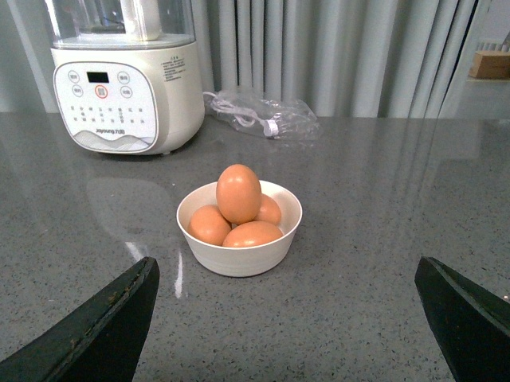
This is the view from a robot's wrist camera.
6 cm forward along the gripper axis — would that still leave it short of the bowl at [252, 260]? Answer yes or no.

Yes.

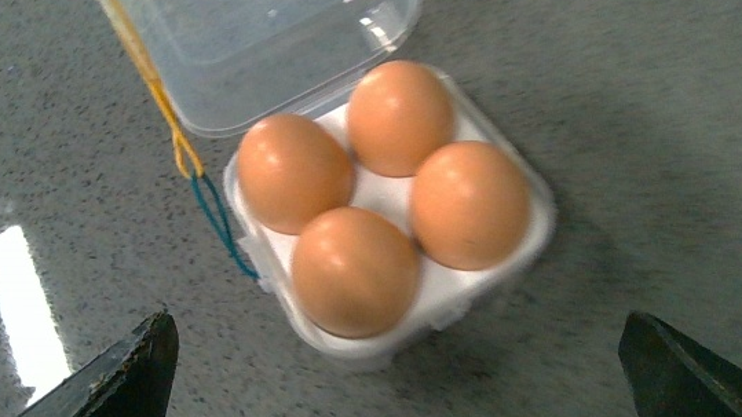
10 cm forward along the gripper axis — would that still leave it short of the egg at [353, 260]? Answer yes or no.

No.

